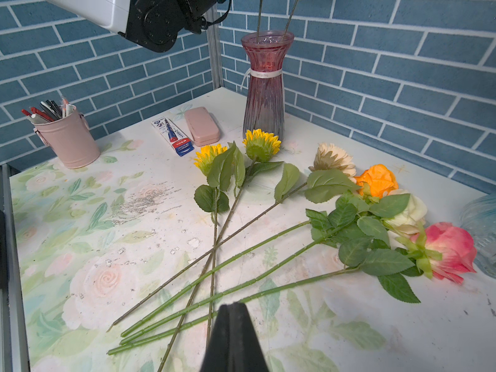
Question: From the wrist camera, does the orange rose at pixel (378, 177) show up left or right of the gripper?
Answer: right

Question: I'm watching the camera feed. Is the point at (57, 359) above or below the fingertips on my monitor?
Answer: Below

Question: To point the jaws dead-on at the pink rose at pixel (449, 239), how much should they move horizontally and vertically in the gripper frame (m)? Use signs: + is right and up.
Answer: [0.292, -0.087]

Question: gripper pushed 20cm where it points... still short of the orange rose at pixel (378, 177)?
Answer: Yes

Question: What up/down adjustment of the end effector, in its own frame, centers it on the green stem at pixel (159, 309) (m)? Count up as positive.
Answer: -0.178

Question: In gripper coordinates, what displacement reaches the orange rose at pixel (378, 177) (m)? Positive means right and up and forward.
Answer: [0.260, -0.052, 0.277]

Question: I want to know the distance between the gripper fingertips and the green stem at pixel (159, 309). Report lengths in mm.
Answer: 241

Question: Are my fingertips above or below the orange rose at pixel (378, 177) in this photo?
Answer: Below

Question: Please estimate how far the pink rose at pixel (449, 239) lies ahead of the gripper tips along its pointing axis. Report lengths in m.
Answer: 0.163

